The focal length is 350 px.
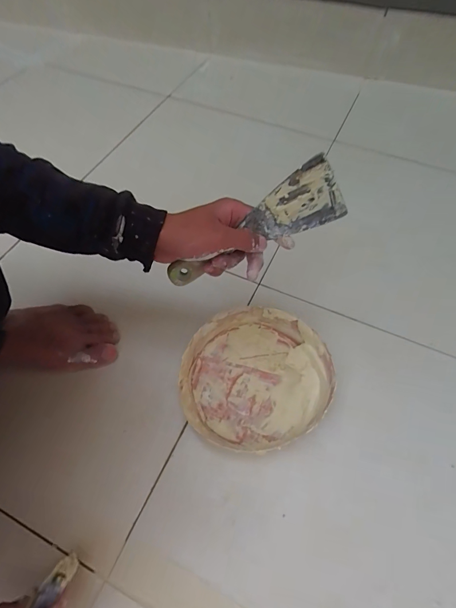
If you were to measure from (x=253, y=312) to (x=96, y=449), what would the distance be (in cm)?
25.3

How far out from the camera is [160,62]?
0.976 metres

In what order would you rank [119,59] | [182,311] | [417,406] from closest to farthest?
[417,406]
[182,311]
[119,59]

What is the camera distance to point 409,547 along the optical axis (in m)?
0.361

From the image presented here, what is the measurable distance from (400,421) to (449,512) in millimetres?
100

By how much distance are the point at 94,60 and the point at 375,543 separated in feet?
4.092

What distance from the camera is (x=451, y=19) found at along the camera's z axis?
729 mm

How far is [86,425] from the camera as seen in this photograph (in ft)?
1.339

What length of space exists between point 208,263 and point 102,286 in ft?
0.761

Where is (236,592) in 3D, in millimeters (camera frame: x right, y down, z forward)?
(9, 289, 346)

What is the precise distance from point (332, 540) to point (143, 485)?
21.3 cm

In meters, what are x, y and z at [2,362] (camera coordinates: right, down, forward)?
(-0.273, 0.070, 0.419)

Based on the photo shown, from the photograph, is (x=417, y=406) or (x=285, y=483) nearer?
(x=285, y=483)

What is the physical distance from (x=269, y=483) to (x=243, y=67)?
2.985ft

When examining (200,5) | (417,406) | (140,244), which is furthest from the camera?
(200,5)

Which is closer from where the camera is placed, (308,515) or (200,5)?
(308,515)

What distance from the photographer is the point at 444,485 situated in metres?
0.387

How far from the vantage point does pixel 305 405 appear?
42.5 centimetres

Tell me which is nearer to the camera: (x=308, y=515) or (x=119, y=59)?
(x=308, y=515)

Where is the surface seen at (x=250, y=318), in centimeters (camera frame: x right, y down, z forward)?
(3.1, 2.0, 47.7)

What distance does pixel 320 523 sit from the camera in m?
0.373

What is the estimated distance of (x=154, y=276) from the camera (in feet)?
1.745

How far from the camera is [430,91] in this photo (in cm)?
91.8
